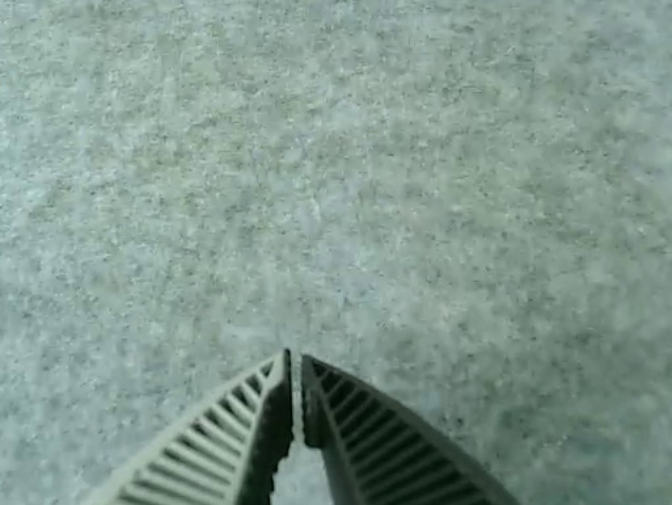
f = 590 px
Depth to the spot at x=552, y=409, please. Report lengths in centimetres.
It's roughly 17.3 centimeters from the lens.

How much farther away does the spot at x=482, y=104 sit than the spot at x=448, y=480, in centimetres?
Approximately 12.4 centimeters.

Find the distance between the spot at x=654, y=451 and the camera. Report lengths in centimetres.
Depth: 16.8 centimeters.

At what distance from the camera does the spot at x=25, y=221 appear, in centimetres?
That's 20.5 centimeters.

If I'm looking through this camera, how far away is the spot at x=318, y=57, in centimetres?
Its depth is about 22.5 centimeters.

